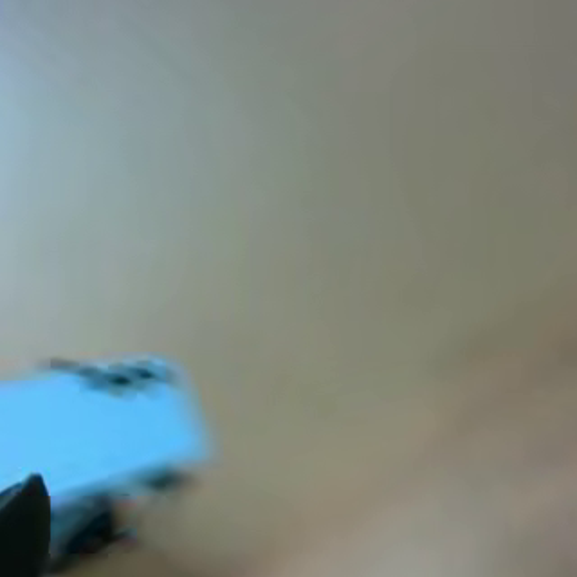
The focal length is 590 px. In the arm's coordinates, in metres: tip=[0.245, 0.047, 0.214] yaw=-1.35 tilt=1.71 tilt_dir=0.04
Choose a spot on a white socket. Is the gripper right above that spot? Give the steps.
White socket: at (33, 446)
Where the gripper would land: below the picture
Error right in the picture: about -0.166 m
Error up in the picture: about 0.198 m
Picture right, in the arm's axes = (cos(yaw), sin(yaw)) = (cos(-1.35), sin(-1.35)) = (0.219, -0.976)
Picture up, in the arm's axes = (-sin(yaw), cos(yaw)) = (0.976, 0.219)
Move = error right * picture right + error up * picture up = -0.166 * (0.219, -0.976) + 0.198 * (0.976, 0.219) = (0.157, 0.205) m
New position = tip + move = (0.245, 0.047) + (0.157, 0.205) = (0.402, 0.252) m
Length of the move = sqrt(0.157^2 + 0.205^2) = 0.258 m
Lined up (within 0.02 m)? 0.258 >= 0.02, so no
